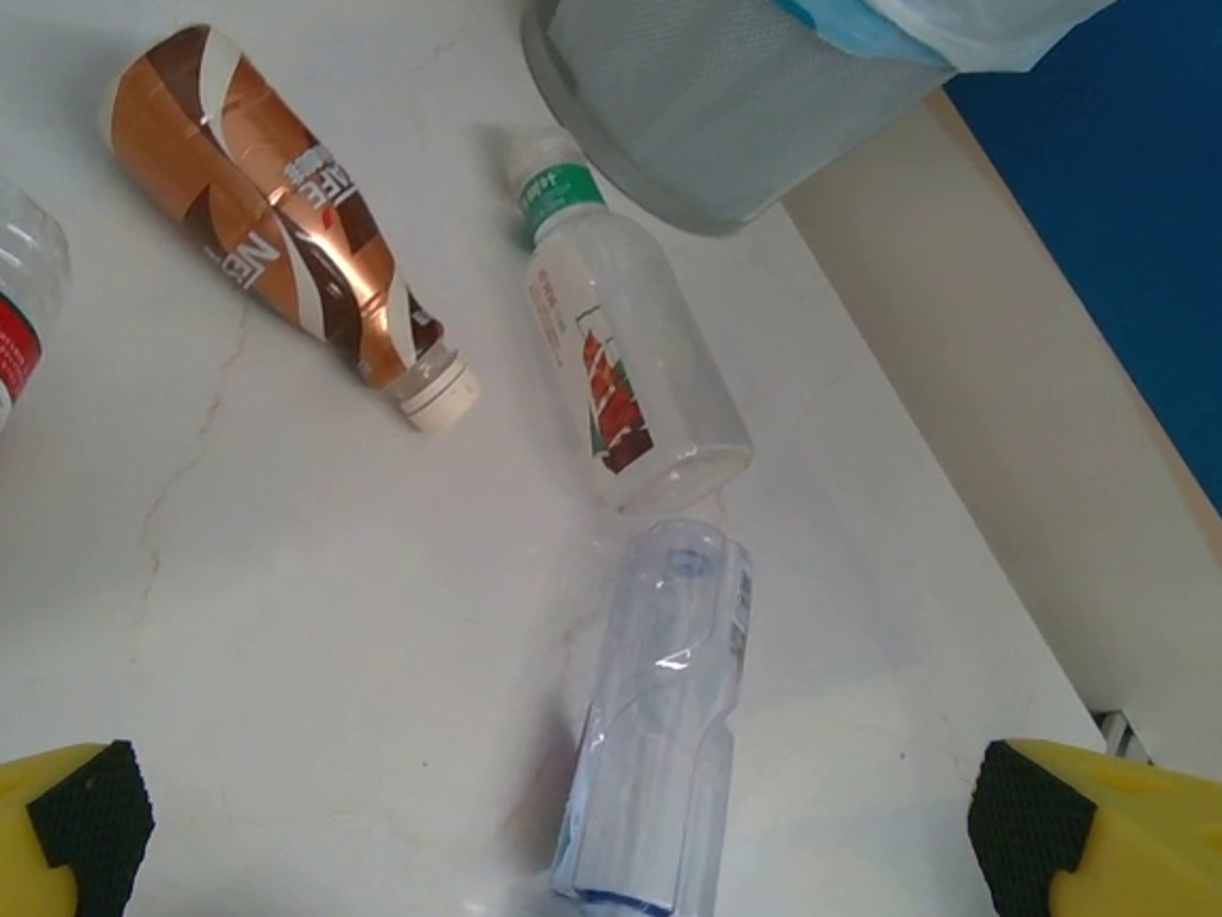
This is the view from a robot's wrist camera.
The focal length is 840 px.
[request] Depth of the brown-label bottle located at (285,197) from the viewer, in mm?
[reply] 289mm
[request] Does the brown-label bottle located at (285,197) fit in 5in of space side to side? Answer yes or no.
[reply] Yes
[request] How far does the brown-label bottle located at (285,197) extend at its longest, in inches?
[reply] 6.4in
